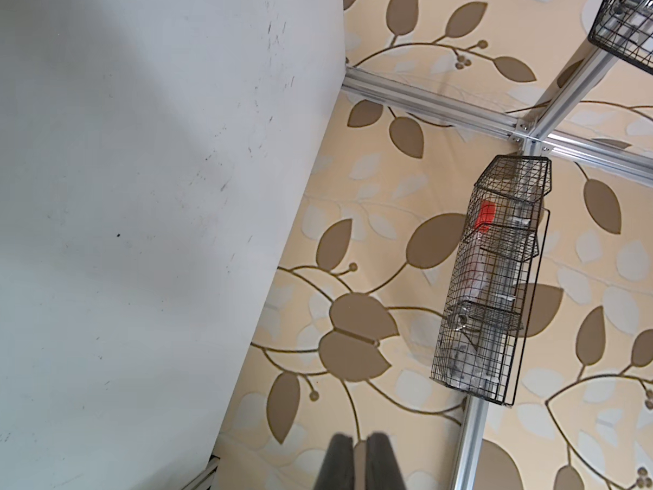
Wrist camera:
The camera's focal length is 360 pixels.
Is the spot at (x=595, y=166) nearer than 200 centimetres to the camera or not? Yes.
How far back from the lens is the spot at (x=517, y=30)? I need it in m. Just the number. 0.543
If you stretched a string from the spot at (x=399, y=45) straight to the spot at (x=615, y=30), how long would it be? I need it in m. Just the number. 0.396
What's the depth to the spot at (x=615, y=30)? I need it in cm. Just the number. 32.2
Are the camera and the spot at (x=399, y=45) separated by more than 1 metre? No.
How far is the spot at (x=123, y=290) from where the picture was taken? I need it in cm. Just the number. 27.3
